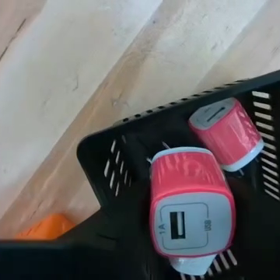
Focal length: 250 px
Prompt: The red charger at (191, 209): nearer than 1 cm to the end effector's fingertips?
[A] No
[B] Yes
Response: A

